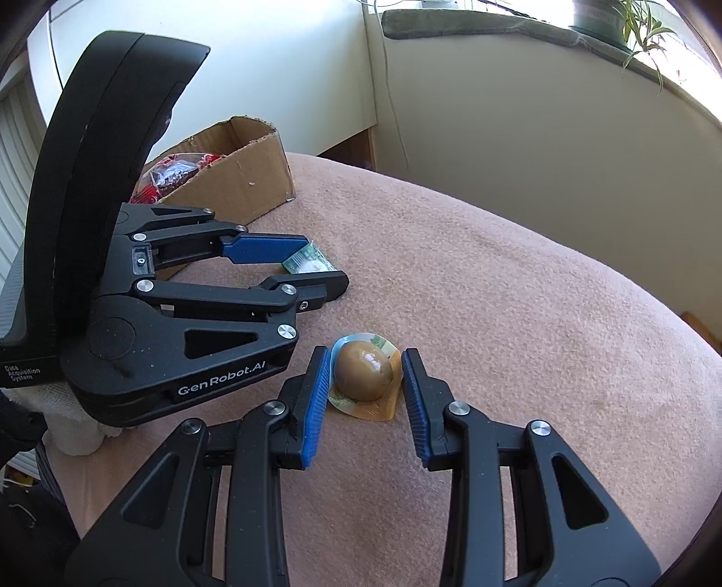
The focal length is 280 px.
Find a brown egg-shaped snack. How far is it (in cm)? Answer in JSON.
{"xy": [362, 370], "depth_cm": 11.5}
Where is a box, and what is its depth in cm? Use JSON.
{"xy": [249, 182], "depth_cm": 18.9}
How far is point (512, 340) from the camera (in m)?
0.126
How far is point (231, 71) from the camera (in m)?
0.321
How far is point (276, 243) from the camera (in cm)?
15.9
